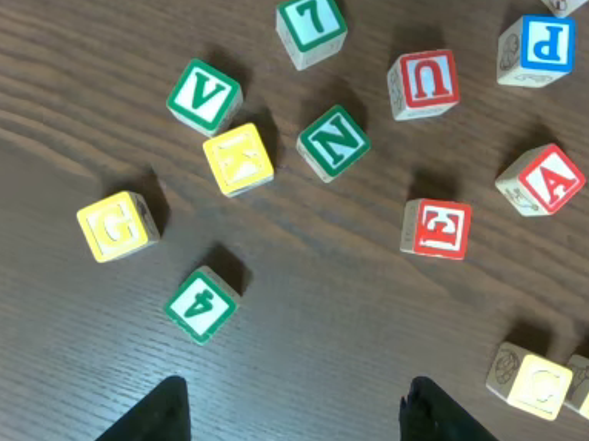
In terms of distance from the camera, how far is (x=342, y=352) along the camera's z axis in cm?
29.8

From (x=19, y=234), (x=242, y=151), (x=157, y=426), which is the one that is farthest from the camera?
(x=19, y=234)

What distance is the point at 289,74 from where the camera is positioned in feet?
0.984

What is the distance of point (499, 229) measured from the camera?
30.3 cm

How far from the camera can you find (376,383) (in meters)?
0.298

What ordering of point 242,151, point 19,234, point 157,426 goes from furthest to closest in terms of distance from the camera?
point 19,234, point 242,151, point 157,426

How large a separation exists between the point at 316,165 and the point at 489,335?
14.8 centimetres

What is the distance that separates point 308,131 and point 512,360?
176 mm

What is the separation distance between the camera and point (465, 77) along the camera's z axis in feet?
0.998

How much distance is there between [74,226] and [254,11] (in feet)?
0.546

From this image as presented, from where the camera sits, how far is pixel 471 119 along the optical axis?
30.4cm

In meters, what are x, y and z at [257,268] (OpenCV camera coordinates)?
(-0.022, 0.028, 0.297)

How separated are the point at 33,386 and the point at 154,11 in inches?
9.19

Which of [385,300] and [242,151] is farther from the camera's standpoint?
[385,300]

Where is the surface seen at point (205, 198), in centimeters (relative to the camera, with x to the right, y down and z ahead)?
(-5.3, -1.3, 29.6)

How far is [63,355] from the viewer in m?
0.291

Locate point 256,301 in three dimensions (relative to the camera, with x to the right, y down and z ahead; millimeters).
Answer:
(-23, 48, 296)

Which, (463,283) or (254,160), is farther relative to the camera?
(463,283)

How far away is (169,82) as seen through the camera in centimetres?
29.7

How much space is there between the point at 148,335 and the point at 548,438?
0.250 m

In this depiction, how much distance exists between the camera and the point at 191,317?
265 millimetres

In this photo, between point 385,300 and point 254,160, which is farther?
point 385,300

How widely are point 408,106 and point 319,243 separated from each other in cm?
9.3
